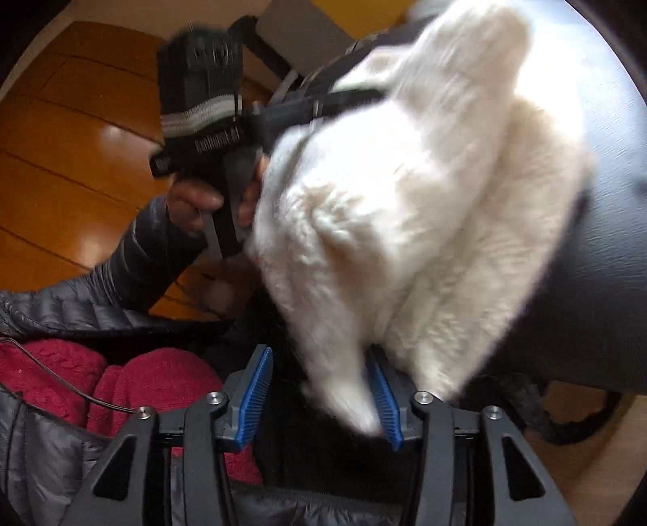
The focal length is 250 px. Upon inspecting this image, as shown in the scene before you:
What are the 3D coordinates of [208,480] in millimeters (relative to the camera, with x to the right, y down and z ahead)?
(-26, 47, 41)

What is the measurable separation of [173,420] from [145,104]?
1626 mm

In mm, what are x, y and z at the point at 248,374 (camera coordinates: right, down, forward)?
(-28, 37, 93)

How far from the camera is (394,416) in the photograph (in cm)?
7.1

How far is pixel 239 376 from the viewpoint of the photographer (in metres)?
0.091

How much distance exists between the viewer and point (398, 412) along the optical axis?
7.2 cm

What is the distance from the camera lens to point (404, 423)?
0.068 metres

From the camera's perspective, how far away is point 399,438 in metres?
0.064

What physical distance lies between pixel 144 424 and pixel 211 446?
0.085ft

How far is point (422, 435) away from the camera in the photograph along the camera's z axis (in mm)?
61

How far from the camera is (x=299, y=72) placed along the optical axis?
93.4cm

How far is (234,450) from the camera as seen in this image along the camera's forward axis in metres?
0.060

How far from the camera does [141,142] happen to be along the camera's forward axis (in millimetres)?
929

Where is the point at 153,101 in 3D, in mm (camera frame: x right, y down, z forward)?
(-946, -1038, 898)

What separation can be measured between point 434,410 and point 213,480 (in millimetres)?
69

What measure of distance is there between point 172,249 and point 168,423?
0.771 feet
